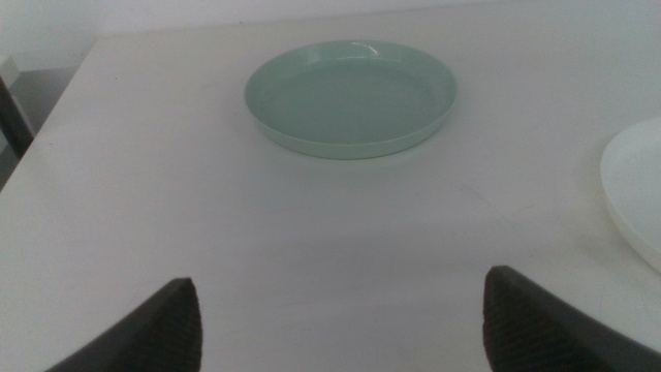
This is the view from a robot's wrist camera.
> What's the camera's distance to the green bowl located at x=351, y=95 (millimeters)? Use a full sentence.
The distance from the camera to the green bowl located at x=351, y=95 is 435mm.
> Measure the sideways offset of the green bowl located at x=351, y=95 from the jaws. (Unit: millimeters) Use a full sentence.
Compared with the fingertips, the green bowl located at x=351, y=95 sits off to the side by 17mm right.
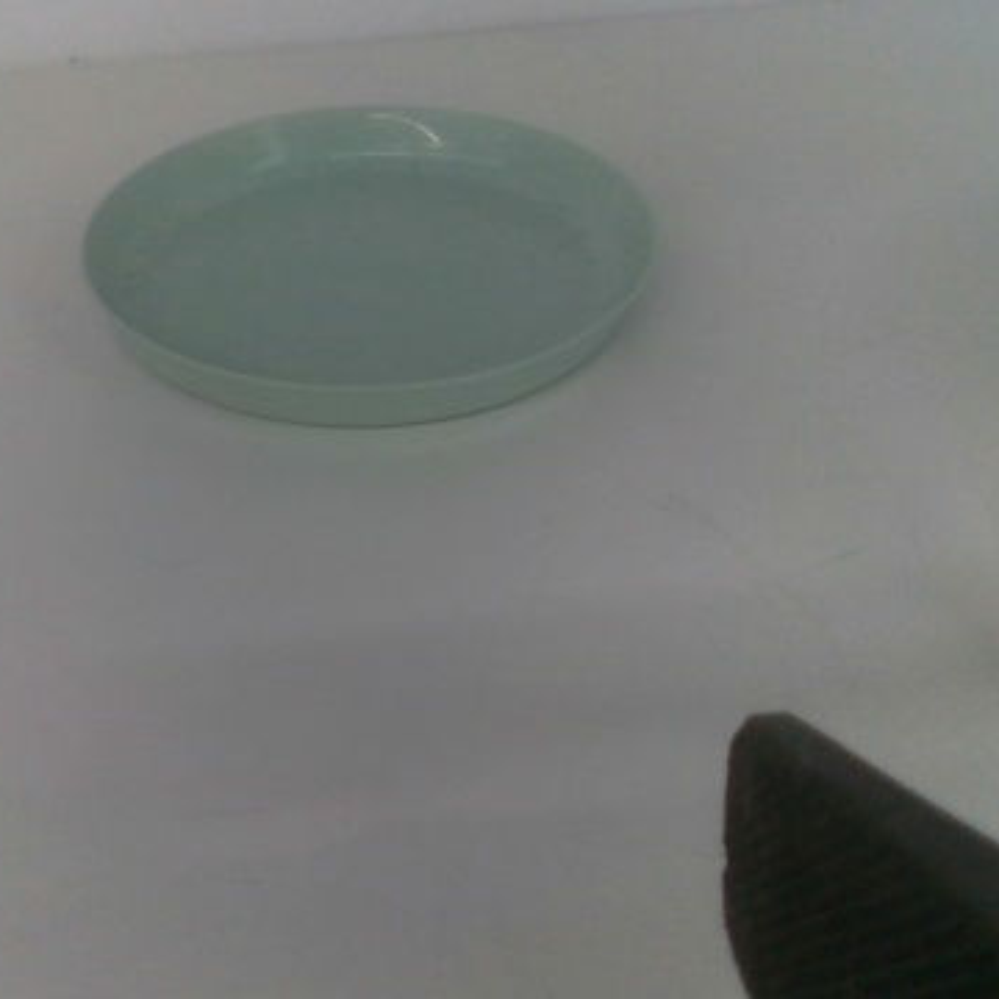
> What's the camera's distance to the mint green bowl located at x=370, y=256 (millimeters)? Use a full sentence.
The distance from the camera to the mint green bowl located at x=370, y=256 is 435mm.
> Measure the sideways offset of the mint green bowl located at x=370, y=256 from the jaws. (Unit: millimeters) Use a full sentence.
Compared with the fingertips, the mint green bowl located at x=370, y=256 sits off to the side by 16mm right.
